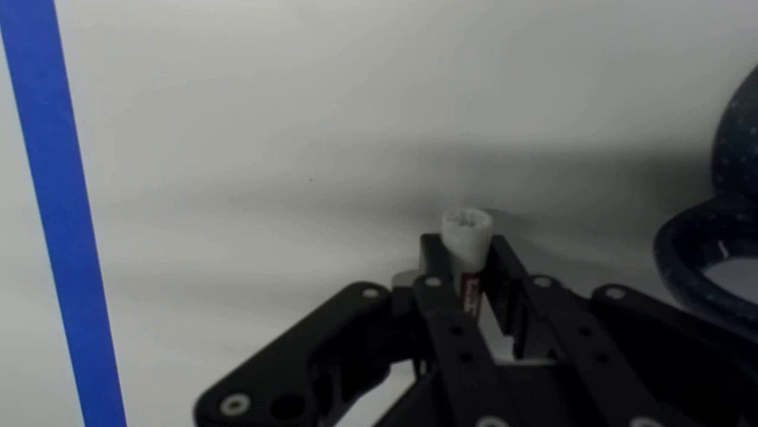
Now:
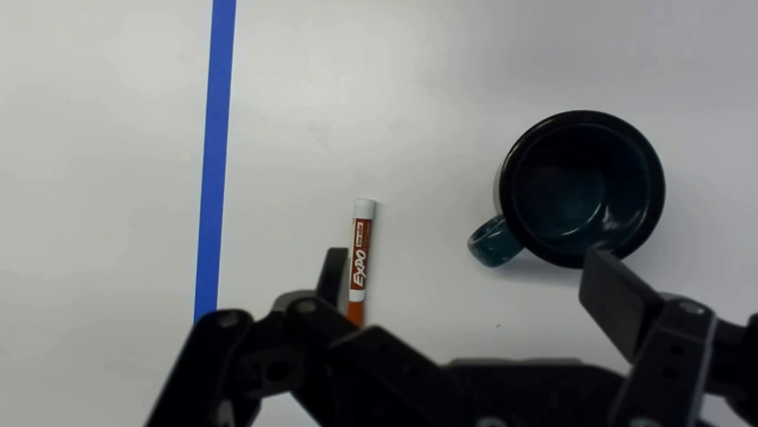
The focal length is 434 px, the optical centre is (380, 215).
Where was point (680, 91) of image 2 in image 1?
out of view
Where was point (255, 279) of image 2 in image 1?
[173, 322]
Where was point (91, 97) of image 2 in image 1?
out of view
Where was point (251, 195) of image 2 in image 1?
[133, 150]
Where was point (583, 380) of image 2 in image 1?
on the gripper
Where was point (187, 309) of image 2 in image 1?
[45, 374]
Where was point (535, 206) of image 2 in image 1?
out of view
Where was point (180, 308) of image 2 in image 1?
[29, 372]
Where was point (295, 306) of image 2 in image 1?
on the gripper
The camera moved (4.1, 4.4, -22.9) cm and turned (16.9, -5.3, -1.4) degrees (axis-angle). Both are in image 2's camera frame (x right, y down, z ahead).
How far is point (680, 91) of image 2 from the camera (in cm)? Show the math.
Match in image 1: out of view, so can't triangulate
Estimated depth: about 35.0 cm
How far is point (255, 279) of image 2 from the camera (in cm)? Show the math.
Match in image 1: (173, 322)
Lens distortion: small
Without the rotation = (173, 322) rotated by (-16.9, 5.3, 1.4) degrees = (194, 460)
Parallax in y = 460 - 279 = 181 px
Pixels from centre = 460 - 215 = 245 px
Depth = (focal length * move down - pixels from centre * move ahead) / parallax = (434 * 4.4 - 245 * (-22.9)) / 181 = (1909.6 - (-5610.5)) / 181 = 7520.1 / 181 = 41.5 cm
